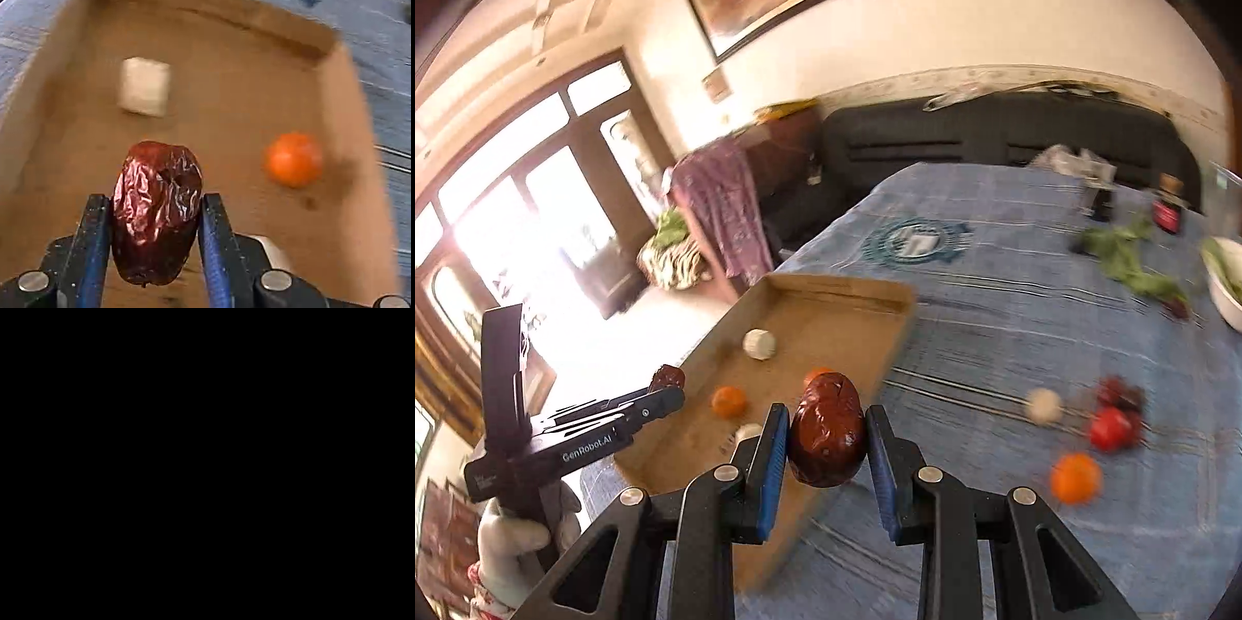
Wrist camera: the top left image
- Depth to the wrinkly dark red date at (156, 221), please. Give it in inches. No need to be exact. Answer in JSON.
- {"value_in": 4}
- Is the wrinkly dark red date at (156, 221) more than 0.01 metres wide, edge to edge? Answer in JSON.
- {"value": true}
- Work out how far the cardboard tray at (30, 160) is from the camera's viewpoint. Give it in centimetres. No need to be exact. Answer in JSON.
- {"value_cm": 20}
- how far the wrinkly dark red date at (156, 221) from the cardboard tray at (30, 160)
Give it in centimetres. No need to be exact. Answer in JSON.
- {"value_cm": 12}
